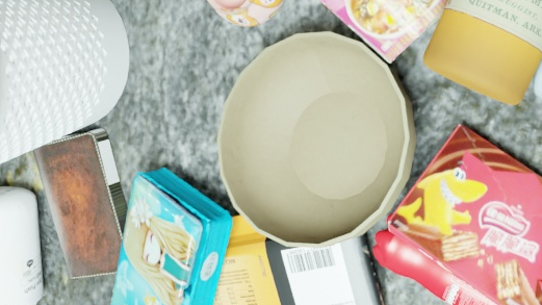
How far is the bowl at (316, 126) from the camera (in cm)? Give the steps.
Edge pixels: (316, 32), (316, 247)
True span ≈ 15.5 cm
Span in the image = 247 - 32 = 215 px
Focal length ≈ 950 px
Depth = focal length * true span / span in the image = 950 * 15.5 / 215 = 68.5 cm
